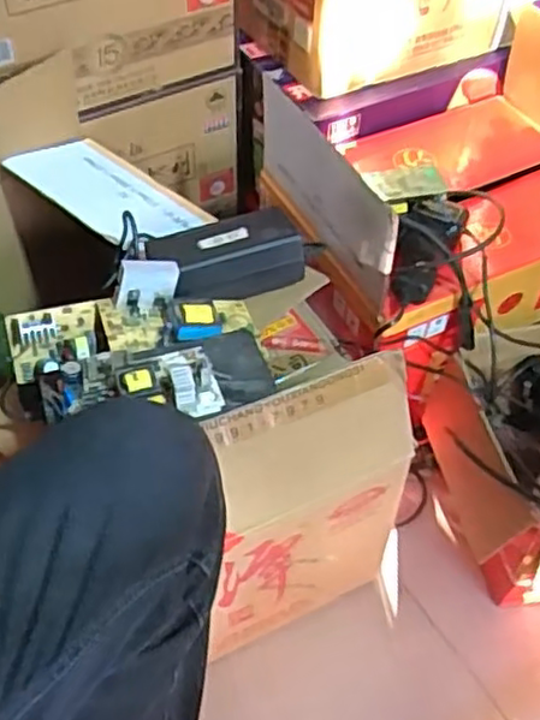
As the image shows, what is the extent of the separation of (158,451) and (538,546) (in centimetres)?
46.6

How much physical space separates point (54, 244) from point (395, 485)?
0.571 metres

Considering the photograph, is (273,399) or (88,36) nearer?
(273,399)

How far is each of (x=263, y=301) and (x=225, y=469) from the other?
23.7cm

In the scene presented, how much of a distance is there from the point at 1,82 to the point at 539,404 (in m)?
0.757

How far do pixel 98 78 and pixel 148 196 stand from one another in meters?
0.180

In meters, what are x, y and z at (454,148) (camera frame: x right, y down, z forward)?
(0.261, -0.302, 1.114)

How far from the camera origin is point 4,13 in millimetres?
847

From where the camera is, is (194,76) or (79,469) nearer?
(79,469)

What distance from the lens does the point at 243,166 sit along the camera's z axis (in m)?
1.203

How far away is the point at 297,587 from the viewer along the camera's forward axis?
814mm

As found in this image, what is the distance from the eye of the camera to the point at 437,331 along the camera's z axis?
0.887 meters

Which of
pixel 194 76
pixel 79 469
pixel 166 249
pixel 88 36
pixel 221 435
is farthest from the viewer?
pixel 194 76

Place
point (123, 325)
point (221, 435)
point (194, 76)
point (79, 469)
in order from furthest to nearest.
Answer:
point (194, 76), point (123, 325), point (221, 435), point (79, 469)

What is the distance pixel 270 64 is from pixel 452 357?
0.477 metres

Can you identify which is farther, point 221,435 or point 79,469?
point 221,435

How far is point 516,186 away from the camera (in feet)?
3.240

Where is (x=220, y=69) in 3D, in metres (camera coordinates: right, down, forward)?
(-0.068, -0.401, 1.054)

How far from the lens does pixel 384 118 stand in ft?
3.506

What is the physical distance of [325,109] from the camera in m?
0.980

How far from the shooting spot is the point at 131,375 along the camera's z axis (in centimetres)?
60.6

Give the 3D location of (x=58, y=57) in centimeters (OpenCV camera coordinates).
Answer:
(-25.8, -36.9, 91.9)

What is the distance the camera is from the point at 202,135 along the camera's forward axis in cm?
111.5
